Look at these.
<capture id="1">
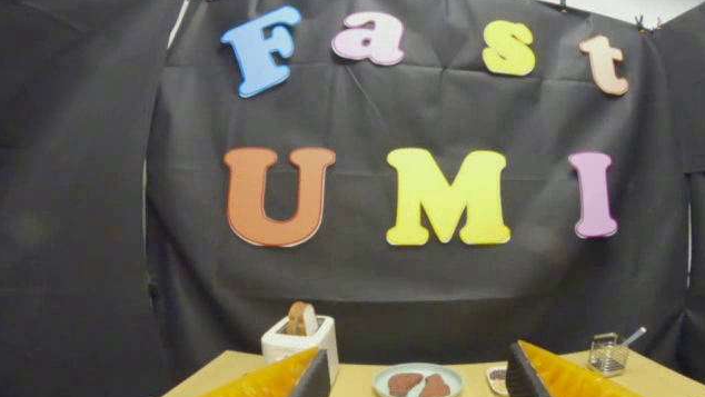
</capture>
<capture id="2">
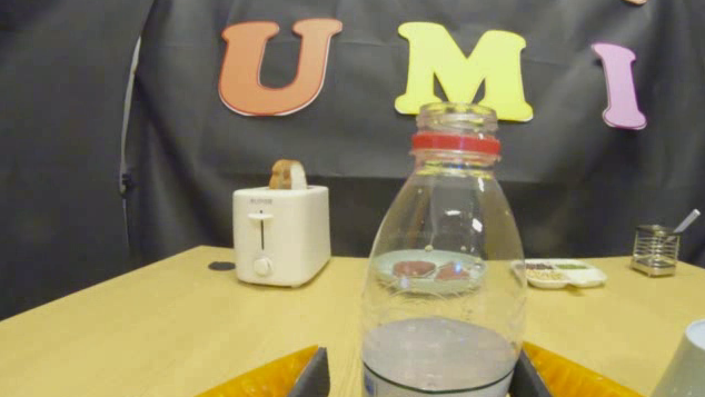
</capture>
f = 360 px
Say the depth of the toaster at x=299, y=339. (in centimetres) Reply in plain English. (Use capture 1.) 66.7 cm, roughly.
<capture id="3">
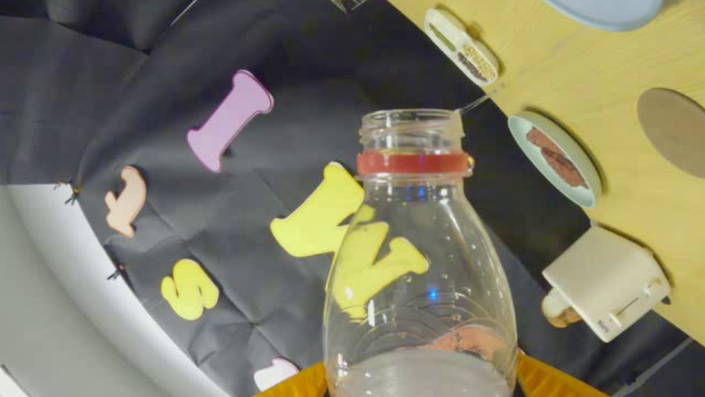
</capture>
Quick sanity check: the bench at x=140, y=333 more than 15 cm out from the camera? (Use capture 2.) yes
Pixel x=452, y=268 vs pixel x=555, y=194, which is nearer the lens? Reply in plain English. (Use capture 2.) That would be pixel x=452, y=268.
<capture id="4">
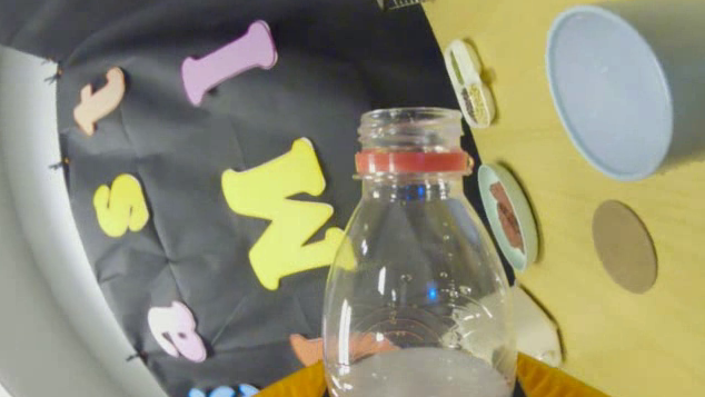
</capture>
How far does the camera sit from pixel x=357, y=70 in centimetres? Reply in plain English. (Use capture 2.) The depth is 83.1 cm.
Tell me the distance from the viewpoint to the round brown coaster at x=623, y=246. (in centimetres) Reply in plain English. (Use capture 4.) The camera is 29.1 cm from the round brown coaster at x=623, y=246.
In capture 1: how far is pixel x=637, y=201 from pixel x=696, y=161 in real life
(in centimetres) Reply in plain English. About 32.3 cm, straight-line.
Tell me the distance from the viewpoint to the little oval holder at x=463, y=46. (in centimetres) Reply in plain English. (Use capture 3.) Roughly 49.9 cm from the viewpoint.
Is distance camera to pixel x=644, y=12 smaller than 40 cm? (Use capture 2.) no
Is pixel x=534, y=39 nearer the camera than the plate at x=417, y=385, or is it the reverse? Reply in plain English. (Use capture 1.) Should be the plate at x=417, y=385.
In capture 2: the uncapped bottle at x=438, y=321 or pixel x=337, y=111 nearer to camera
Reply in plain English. The uncapped bottle at x=438, y=321 sits closer.
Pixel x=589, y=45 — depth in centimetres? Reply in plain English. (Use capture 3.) 26.1 cm.
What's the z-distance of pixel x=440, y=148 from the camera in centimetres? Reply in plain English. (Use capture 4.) 9.8 cm.
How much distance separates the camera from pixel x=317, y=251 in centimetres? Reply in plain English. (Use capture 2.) Somewhere near 63.6 cm.
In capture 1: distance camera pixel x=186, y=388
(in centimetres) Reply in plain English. Its depth is about 66.0 cm.
